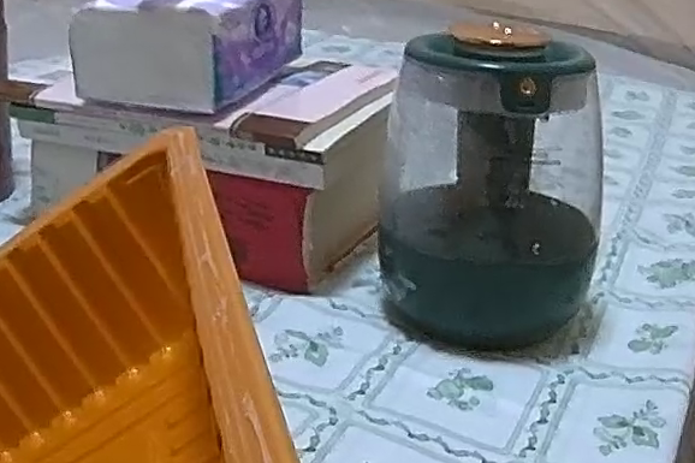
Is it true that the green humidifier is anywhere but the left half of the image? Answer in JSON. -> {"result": "yes"}
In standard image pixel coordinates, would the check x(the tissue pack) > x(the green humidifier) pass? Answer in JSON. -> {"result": "no"}
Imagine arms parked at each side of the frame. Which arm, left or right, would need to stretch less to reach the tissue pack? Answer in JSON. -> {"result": "left"}
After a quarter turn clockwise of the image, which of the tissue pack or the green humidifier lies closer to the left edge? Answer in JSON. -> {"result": "the green humidifier"}
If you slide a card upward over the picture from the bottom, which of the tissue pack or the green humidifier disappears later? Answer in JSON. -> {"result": "the tissue pack"}
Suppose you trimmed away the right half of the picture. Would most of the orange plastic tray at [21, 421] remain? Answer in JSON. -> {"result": "yes"}
